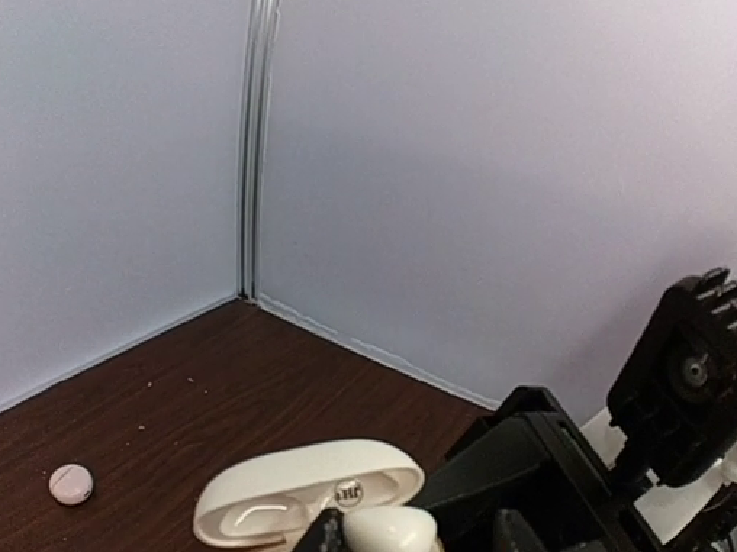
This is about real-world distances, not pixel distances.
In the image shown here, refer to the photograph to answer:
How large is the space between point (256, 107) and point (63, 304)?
0.45 metres

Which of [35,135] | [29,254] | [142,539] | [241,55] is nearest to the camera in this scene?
[142,539]

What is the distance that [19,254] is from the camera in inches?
20.53

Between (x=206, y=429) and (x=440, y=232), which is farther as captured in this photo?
(x=440, y=232)

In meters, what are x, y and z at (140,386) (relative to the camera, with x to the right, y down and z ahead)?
(-0.315, 0.148, 0.611)

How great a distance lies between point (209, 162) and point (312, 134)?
178 mm

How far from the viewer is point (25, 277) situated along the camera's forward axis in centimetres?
53.6

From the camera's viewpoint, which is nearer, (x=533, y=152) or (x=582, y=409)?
(x=533, y=152)

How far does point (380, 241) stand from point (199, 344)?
323mm

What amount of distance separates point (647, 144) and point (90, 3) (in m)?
0.72

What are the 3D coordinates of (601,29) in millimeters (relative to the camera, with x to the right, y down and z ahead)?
(274, -300, 491)

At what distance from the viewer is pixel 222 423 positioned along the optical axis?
1.872 ft

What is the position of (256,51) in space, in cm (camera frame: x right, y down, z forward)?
(-19.5, -37.6, 75.3)

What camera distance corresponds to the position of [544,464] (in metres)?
0.14

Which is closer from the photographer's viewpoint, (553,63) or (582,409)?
(553,63)

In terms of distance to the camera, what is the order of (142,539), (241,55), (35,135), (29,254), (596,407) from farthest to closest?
(241,55) → (596,407) → (29,254) → (35,135) → (142,539)

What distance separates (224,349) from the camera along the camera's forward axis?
72.0cm

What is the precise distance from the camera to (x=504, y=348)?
0.68 meters

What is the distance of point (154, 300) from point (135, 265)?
0.08 metres

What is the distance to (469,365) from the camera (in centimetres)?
72.4

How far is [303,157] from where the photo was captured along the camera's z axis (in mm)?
783

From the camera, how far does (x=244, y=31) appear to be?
729mm

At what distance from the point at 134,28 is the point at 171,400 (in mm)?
504
